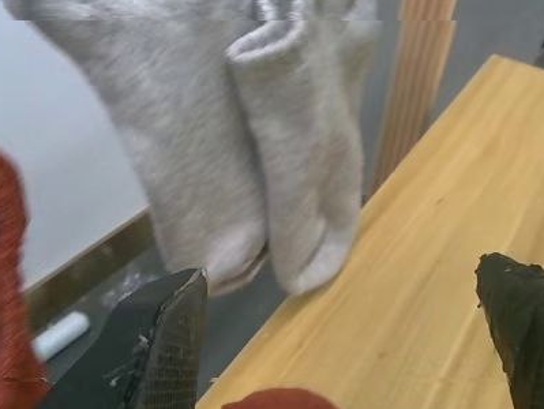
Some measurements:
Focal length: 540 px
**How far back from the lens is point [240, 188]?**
Somewhere near 22.8 centimetres.

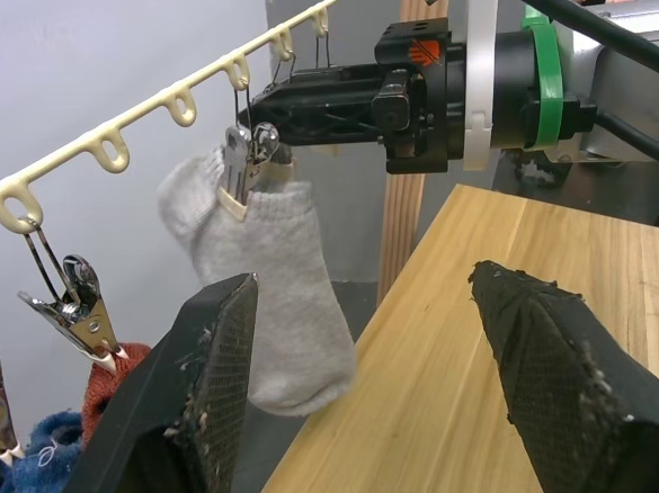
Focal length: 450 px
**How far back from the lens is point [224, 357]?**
Somewhere near 7.3 centimetres.

